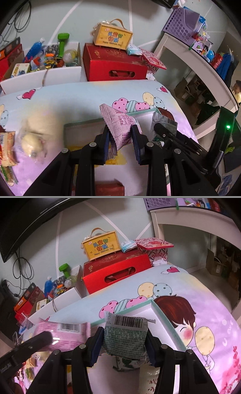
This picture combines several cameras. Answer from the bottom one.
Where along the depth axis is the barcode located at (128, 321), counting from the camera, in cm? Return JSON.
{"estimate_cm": 10.4}
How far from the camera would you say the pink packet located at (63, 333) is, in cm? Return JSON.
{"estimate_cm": 12.0}
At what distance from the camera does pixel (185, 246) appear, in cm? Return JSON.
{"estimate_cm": 66.7}
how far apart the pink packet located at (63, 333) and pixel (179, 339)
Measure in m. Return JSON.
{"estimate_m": 0.200}
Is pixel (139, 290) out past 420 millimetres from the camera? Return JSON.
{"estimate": false}
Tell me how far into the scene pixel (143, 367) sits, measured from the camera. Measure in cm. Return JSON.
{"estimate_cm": 12.5}
